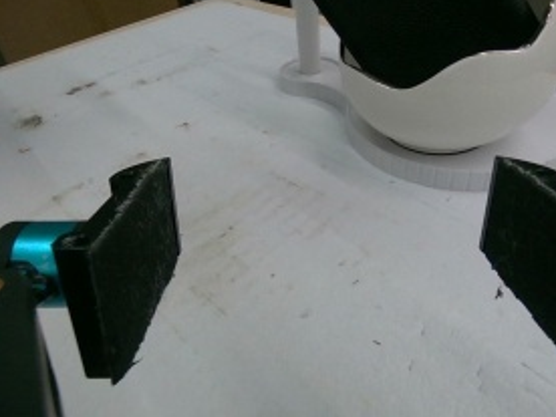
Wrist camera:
[request] The surface at (270, 133) and the surface at (442, 409): which is further from the camera?
[reply] The surface at (270, 133)
[request] depth of the surface at (357, 170)
Measure in mm.
[reply] 299 mm
[request] Out of the surface at (540, 182) and the surface at (164, 345), which one is the farther away?
[reply] The surface at (164, 345)
[request] Let me know the depth of the surface at (258, 190). Measure in mm.
[reply] 295 mm
[request] Checking: how far is the surface at (434, 119) from my camera right now, in mm?
[reply] 238 mm
[request] Find the distance between the surface at (258, 190) and the surface at (434, 119). Measure in mm.
[reply] 120 mm
